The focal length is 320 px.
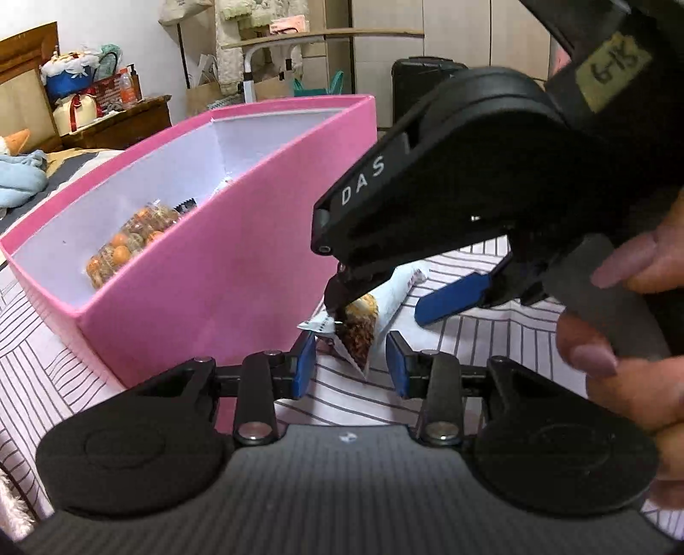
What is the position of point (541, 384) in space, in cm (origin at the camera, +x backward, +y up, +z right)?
(-7.1, -3.3, 5.3)

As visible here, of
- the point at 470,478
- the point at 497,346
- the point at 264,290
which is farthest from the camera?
the point at 497,346

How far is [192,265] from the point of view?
100mm

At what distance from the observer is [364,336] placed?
0.540ft

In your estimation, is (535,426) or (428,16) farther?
(428,16)

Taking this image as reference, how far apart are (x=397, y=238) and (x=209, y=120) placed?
1.065 feet

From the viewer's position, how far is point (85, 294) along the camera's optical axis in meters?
0.211

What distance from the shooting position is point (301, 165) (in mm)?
159

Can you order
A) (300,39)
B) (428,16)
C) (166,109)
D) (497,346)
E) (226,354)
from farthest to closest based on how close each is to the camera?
(428,16), (166,109), (300,39), (497,346), (226,354)

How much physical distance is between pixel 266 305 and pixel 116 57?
58.38 inches

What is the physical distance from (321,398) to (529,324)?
13.9cm

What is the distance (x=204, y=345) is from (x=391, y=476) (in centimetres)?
8.8

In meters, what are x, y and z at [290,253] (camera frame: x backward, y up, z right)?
(-0.165, 0.006, -0.029)

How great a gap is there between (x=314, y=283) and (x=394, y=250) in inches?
4.09

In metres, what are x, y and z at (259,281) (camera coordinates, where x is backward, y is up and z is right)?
(-0.142, -0.008, -0.039)

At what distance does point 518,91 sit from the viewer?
50mm

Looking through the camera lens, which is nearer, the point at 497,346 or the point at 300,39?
the point at 497,346

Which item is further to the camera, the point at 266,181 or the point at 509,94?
the point at 266,181

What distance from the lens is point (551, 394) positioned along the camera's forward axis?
0.067 m

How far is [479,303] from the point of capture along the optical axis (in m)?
0.154

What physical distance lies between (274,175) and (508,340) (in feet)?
0.531

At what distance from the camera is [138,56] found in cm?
106.8

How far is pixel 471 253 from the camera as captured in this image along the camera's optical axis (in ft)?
0.805
